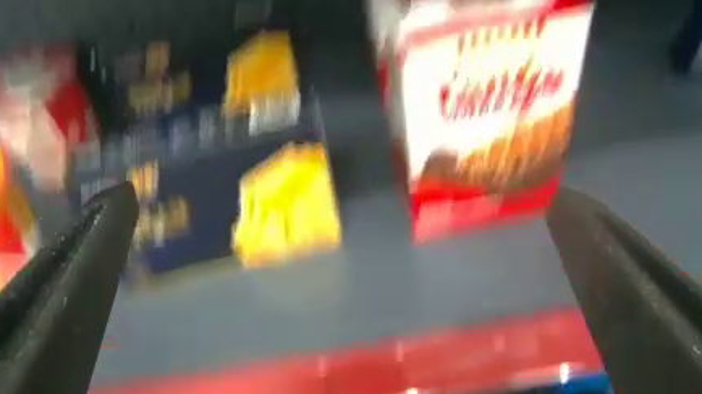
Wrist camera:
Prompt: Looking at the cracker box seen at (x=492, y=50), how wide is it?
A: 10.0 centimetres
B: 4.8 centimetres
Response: A

